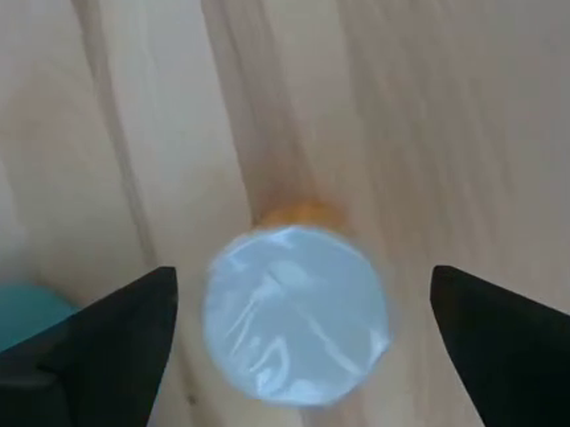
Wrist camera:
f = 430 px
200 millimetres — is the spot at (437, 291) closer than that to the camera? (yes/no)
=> yes
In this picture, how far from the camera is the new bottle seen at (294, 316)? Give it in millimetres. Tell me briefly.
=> Approximately 100 millimetres.
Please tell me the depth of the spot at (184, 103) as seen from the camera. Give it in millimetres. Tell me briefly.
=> 157 millimetres from the camera.
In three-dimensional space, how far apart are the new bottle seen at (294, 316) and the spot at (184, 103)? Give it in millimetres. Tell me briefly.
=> Just about 95 millimetres.
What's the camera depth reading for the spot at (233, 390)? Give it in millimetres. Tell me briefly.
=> The depth is 176 millimetres.
